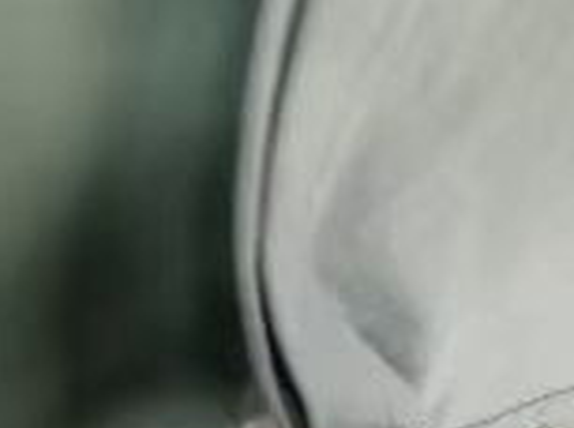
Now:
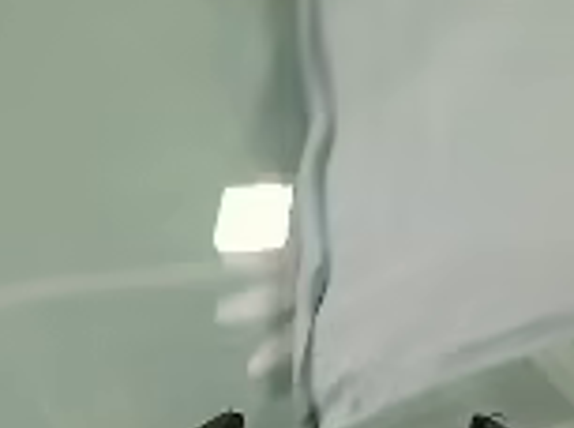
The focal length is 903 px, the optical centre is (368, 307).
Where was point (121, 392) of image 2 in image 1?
out of view
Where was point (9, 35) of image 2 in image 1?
out of view
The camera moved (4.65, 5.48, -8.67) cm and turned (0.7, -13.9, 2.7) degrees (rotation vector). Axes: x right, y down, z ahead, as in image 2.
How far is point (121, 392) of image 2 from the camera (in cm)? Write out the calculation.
Match in image 1: out of view, so can't triangulate
Depth ≈ 26.2 cm
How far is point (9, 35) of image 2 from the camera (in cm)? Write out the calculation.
Match in image 1: out of view, so can't triangulate
Depth ≈ 19.1 cm
